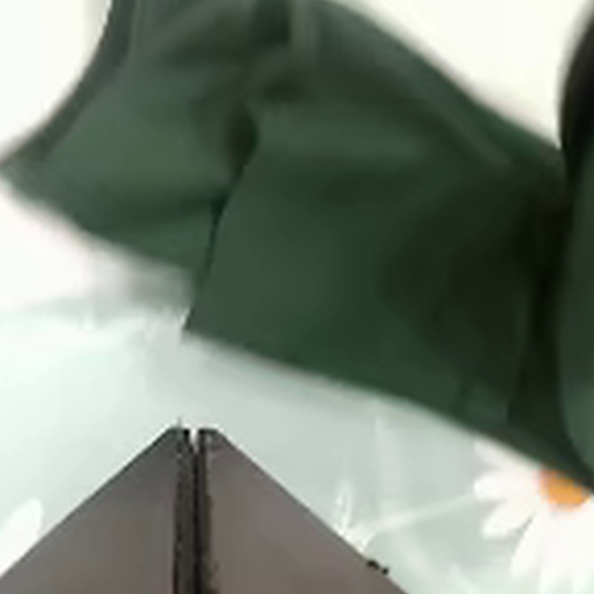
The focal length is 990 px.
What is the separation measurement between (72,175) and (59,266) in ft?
0.125

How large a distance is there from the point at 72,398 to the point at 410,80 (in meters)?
0.223

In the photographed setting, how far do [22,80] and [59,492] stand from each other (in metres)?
0.169

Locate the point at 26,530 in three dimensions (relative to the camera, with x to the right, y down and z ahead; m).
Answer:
(-0.107, 0.092, 0.384)

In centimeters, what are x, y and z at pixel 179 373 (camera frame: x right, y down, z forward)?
(-5.0, 3.3, 42.1)

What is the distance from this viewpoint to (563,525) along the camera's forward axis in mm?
515

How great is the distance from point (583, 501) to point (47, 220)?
310 mm

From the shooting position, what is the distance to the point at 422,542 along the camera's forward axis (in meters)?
0.473

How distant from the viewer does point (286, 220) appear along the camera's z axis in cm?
45.3

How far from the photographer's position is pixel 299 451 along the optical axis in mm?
445

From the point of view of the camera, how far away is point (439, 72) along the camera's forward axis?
497 millimetres

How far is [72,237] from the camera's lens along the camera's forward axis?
0.403m

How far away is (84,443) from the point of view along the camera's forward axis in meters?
0.398

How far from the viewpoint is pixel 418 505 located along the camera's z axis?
0.474m

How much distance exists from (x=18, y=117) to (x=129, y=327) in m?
0.098

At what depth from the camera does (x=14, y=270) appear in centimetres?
39.0

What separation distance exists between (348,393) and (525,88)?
191 millimetres

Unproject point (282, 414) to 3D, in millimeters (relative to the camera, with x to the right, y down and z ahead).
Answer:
(-6, 53, 443)
